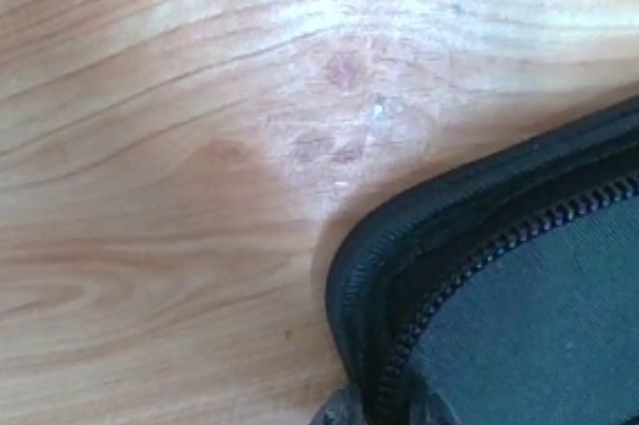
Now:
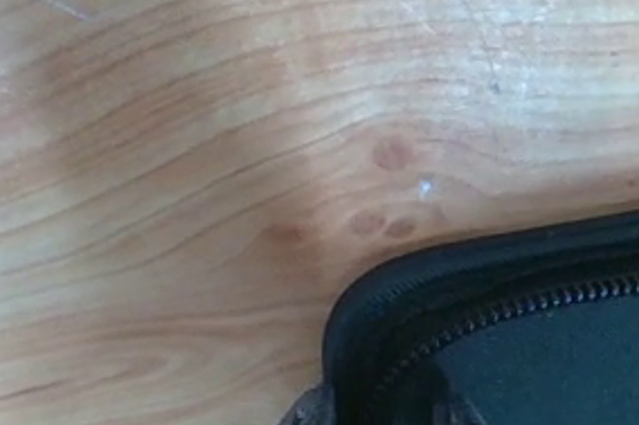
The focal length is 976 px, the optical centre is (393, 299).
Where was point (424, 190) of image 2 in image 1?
[375, 113]
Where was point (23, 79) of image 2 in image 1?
out of view
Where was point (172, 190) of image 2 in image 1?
[102, 93]
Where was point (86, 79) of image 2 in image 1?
out of view
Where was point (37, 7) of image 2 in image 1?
out of view
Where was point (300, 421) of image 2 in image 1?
on the gripper
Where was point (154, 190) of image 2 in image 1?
[82, 91]
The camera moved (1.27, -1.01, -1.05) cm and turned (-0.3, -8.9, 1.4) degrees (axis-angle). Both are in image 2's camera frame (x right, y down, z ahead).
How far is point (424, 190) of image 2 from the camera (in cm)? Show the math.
In image 1: (375, 113)
Lens distortion: small
Corrected for the turn = (375, 113) rotated by (0.3, 8.9, -1.4) degrees = (523, 105)
Shift in x = 523 - 424 = 99 px
Pixels from centre = 523 - 393 = 130 px
Depth = (focal length × move right - pixels from centre × move ahead) / shift = (976 × 1.27 - 130 × (-1.05)) / 99 = (1239.52 - (-136.5)) / 99 = 1376.02 / 99 = 13.9 cm
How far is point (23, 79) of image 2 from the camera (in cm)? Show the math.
In image 1: out of view, so can't triangulate
Estimated depth ≈ 12.1 cm
